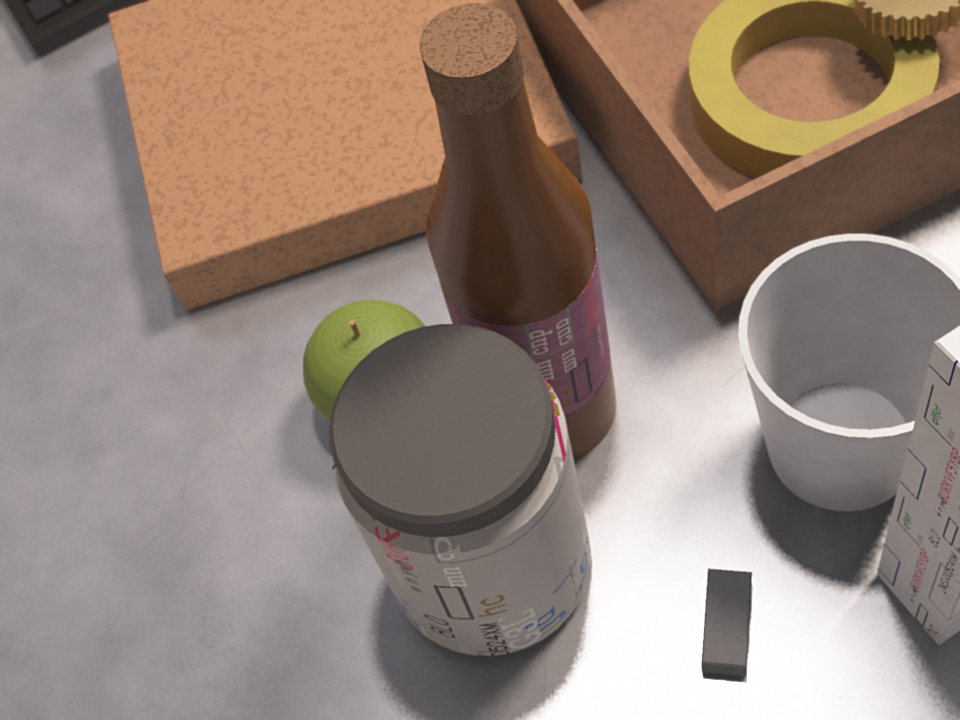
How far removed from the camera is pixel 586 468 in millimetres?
600

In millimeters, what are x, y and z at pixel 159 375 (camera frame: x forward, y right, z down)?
(658, -151, 7)

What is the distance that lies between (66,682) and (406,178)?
26.9 cm

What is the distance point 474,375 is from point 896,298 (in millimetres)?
180

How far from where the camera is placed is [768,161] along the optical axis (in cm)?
64.5

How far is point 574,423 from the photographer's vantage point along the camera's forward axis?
1.891 feet

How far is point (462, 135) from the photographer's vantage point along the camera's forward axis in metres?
0.440

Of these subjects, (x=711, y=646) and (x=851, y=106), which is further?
(x=851, y=106)

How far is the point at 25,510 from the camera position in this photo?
631 mm

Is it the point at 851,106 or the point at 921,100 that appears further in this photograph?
the point at 851,106

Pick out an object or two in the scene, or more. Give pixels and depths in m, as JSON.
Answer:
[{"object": "jar", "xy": [463, 486], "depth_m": 0.459}, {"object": "bottle", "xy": [514, 219], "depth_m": 0.468}]

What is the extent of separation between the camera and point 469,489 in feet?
1.502

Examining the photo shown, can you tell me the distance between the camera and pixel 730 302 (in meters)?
0.631

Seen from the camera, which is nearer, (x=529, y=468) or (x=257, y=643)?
(x=529, y=468)

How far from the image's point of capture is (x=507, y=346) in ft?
1.587

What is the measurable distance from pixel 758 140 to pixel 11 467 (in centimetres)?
37.6

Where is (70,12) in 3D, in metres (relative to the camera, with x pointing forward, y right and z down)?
(0.774, -0.227, -0.193)

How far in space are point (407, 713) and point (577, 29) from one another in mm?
309
